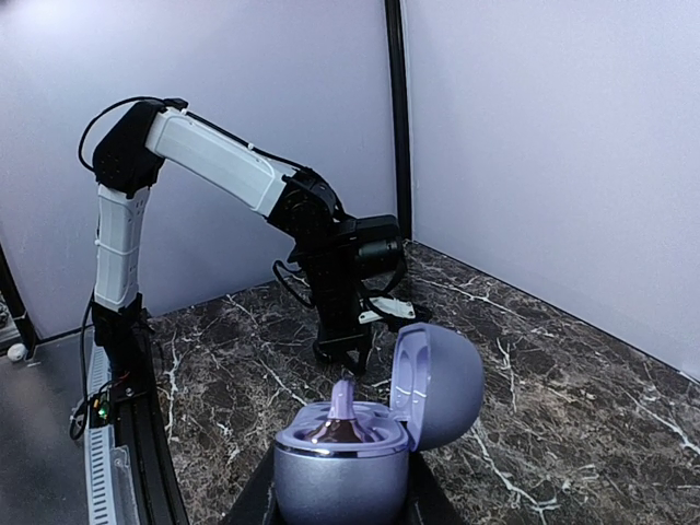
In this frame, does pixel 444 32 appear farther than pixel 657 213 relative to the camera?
Yes

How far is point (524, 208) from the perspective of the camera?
2.296 feet

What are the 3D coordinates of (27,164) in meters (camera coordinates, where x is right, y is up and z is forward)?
(-0.621, 0.195, 0.547)

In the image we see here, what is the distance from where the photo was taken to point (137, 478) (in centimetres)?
36.8

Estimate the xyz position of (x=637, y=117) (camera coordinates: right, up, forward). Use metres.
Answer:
(0.474, 0.231, 0.436)

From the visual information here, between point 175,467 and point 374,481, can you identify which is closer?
point 374,481

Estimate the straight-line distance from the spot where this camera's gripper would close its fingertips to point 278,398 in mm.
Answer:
450

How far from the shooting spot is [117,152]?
38.1 cm

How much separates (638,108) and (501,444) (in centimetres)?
54.4

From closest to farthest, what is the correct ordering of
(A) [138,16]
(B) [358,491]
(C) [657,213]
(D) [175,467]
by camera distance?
(B) [358,491], (D) [175,467], (C) [657,213], (A) [138,16]

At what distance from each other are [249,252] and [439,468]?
0.643 metres

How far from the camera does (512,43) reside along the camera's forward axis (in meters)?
0.593

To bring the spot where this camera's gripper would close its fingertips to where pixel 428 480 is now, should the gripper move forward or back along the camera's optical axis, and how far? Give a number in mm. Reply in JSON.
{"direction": "back", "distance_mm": 23}

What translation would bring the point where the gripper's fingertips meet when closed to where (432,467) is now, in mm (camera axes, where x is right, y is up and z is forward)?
(107, -186, 288)

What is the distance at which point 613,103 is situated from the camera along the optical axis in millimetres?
466

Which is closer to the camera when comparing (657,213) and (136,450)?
(136,450)

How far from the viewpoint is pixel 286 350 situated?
0.617m

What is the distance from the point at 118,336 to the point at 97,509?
10.90 inches

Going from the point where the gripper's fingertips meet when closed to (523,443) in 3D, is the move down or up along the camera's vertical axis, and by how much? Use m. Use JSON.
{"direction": "down", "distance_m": 0.173}

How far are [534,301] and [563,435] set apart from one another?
1.141ft

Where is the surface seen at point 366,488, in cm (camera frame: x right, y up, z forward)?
(0.5, -4.3, 6.2)

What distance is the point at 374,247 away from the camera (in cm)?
42.8

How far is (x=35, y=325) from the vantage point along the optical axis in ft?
2.106

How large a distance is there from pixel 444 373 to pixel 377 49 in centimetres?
97.9

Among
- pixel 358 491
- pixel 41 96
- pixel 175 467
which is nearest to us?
pixel 358 491

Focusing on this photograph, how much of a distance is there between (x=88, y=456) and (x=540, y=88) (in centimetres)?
95.7

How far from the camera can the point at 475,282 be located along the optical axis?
77.4cm
